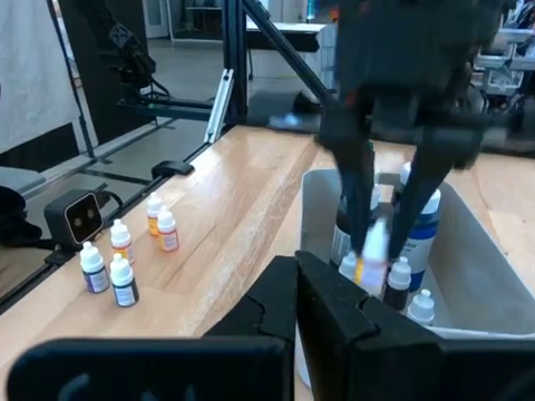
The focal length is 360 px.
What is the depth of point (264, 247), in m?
0.378
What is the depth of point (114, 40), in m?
0.694
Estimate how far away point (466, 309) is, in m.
0.268
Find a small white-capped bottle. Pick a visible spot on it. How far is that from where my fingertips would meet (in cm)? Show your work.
Where the fingertips would meet: at (294, 264), depth ≈ 10.9 cm
Small white-capped bottle: at (90, 256), depth ≈ 30.4 cm
Forward = object depth - fingertip depth = 30.4 - 10.9 = 19.5 cm
Right of the fingertips ≈ -15.3 cm
Down from the fingertips ≈ 2.7 cm
Total distance = sqrt(forward^2 + right^2 + down^2) = sqrt(19.5^2 + (-15.3)^2 + 2.7^2) = 24.9 cm
